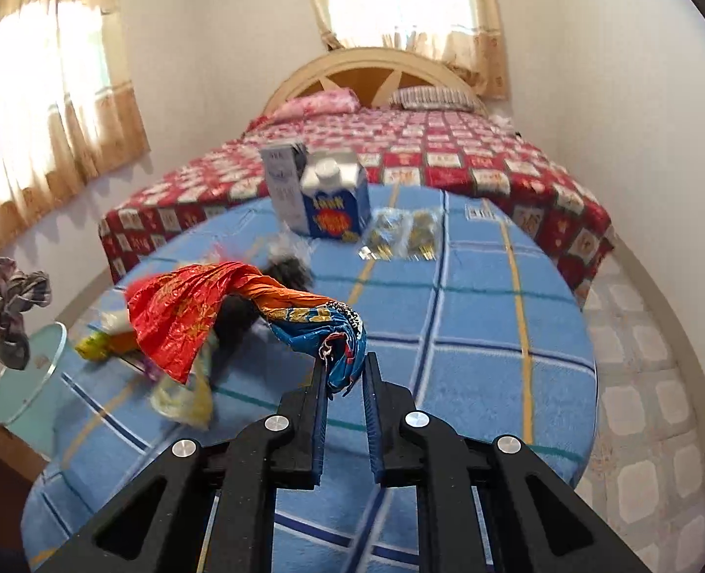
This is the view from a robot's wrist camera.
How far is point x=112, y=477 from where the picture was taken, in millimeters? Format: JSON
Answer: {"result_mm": 136}
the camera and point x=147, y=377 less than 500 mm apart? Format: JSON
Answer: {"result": true}
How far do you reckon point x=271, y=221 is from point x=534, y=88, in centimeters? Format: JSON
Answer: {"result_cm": 258.6}
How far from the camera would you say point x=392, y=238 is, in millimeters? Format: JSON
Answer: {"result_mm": 372}
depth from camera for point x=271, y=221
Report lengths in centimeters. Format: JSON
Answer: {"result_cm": 45.9}
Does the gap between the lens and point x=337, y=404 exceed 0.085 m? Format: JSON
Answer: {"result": true}
